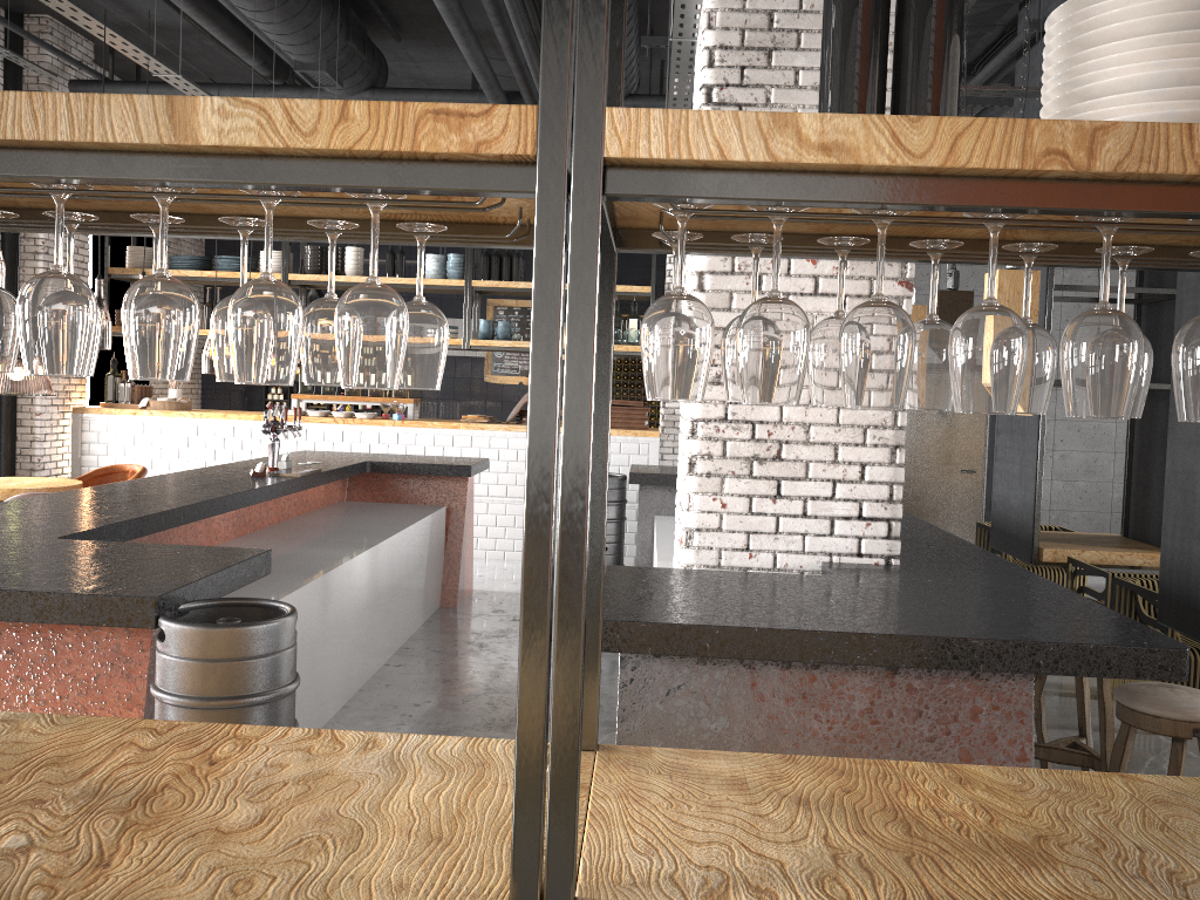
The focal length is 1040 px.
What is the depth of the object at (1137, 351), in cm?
165.6
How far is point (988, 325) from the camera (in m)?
1.33
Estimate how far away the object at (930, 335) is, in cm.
167.0
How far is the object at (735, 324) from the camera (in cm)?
168.3
